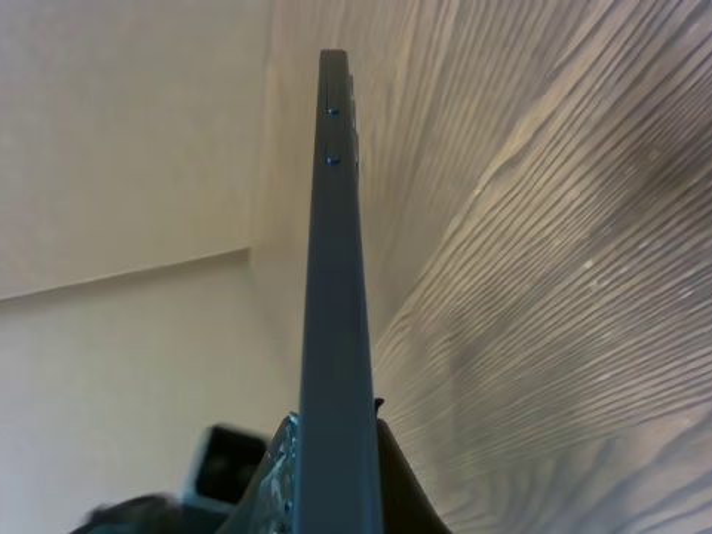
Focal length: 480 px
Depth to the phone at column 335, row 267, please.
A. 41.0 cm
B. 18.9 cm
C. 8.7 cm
C
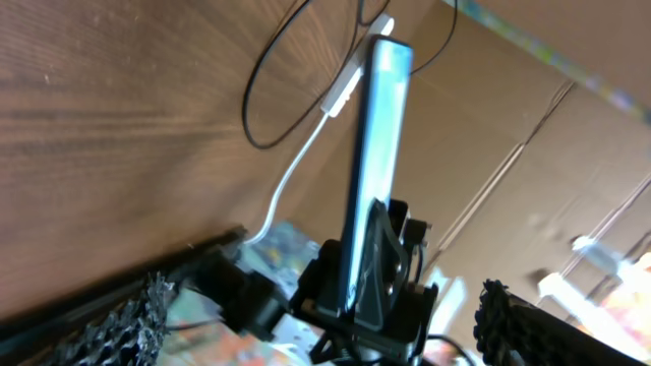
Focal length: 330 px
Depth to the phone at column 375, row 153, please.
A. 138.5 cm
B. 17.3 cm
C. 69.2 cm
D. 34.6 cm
B
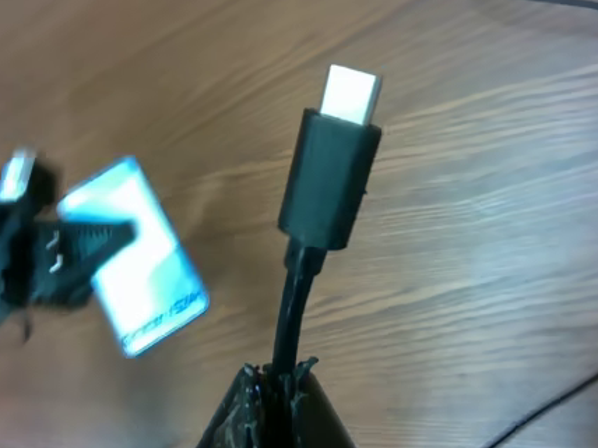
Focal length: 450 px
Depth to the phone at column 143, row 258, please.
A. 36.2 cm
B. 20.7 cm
A
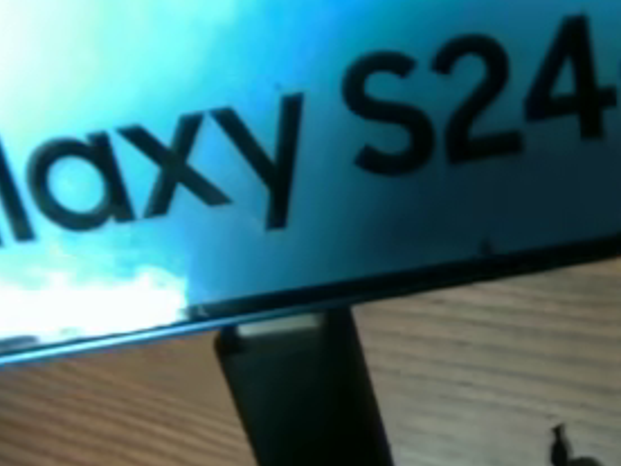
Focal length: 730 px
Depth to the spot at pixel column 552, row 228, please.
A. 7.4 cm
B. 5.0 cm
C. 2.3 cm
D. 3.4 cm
B
